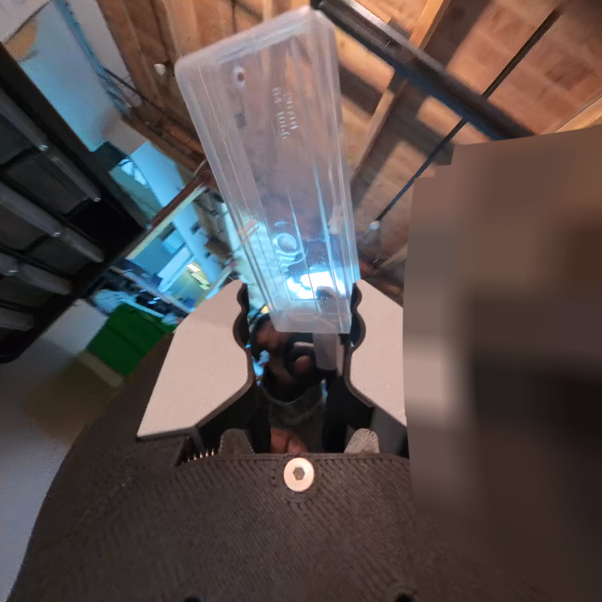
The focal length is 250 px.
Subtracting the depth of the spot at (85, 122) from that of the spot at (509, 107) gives -2.38 metres.
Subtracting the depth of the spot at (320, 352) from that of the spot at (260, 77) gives -0.11 metres.
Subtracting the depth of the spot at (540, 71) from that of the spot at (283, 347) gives -1.48 metres.
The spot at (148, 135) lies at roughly 4.80 metres from the camera.
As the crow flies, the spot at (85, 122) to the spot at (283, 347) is 6.31 metres.
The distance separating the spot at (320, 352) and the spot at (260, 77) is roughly 0.16 metres.
